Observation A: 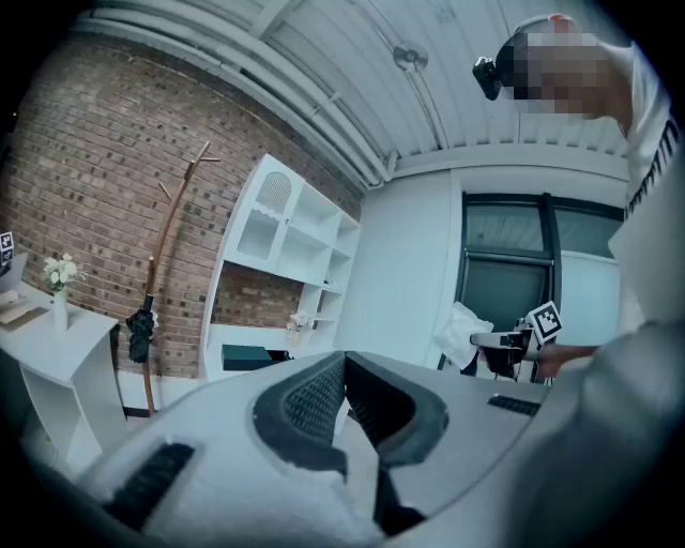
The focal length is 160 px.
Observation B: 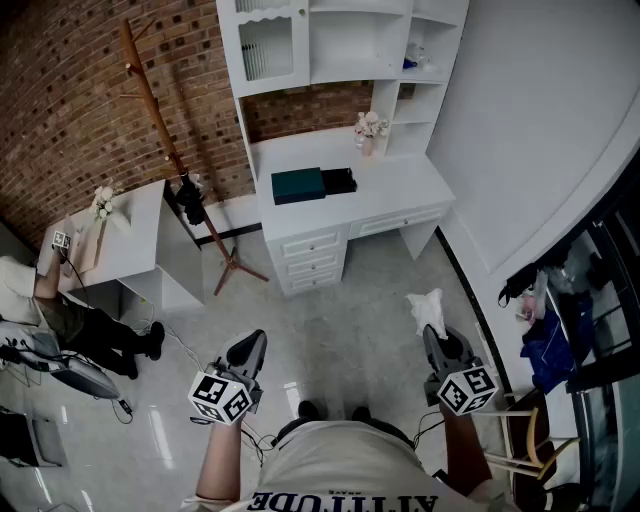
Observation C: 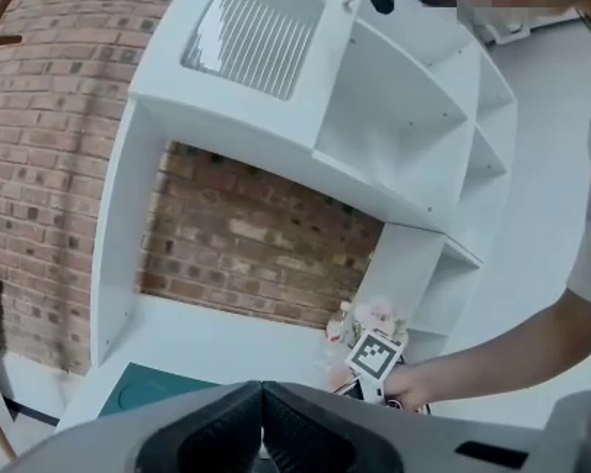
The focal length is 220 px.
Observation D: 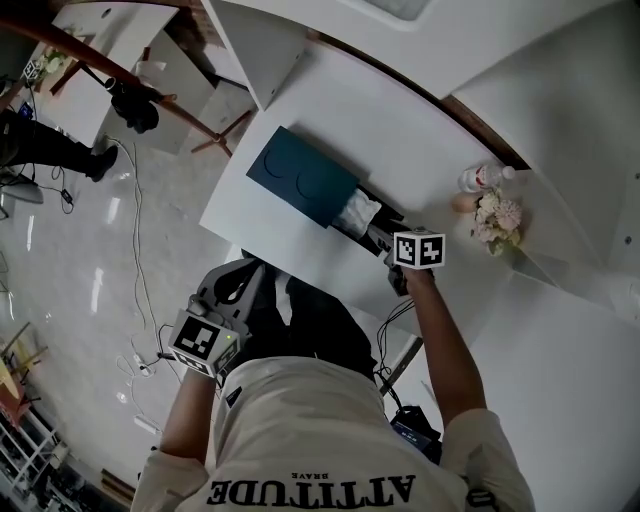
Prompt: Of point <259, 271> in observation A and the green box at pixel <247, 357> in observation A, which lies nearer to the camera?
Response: Should be the green box at pixel <247, 357> in observation A.

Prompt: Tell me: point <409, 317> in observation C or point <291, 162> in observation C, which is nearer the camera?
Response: Point <291, 162> in observation C, I think.

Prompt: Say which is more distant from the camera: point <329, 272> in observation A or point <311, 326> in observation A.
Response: Point <329, 272> in observation A, it's more distant.

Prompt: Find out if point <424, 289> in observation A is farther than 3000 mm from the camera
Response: No.

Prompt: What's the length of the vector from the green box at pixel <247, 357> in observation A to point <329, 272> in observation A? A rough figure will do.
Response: Best guess: 950 mm.

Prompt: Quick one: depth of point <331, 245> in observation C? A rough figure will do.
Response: 776 mm from the camera.

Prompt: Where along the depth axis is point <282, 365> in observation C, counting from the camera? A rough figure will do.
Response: It's roughly 554 mm from the lens.

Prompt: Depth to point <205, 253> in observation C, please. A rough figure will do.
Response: Somewhere near 627 mm.

